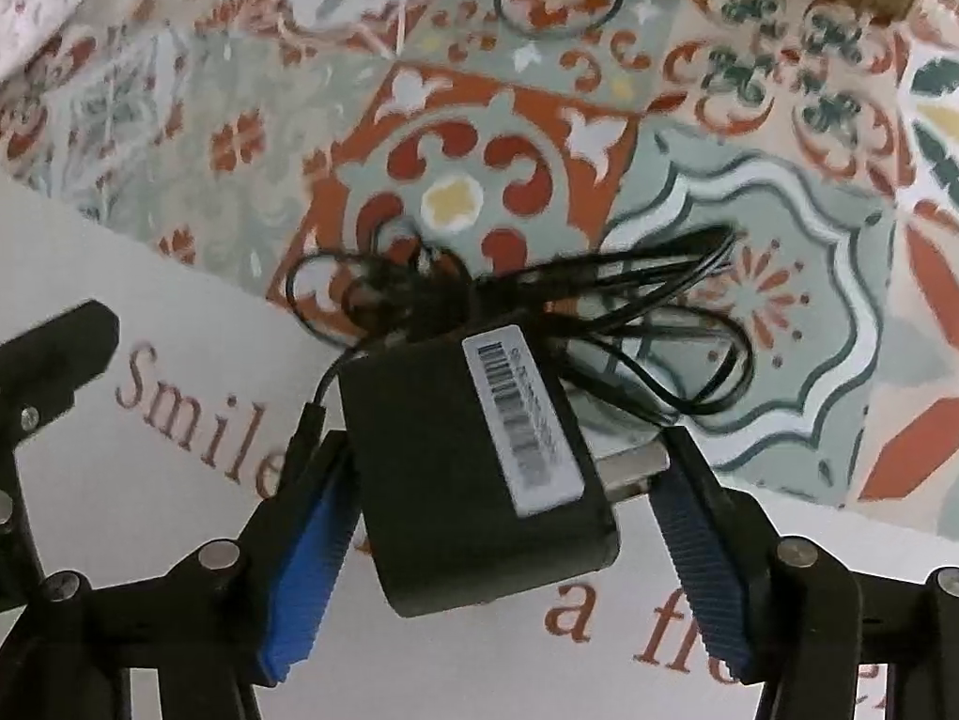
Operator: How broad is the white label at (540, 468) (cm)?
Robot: 1.2 cm
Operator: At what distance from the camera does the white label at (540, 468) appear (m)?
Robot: 0.099 m
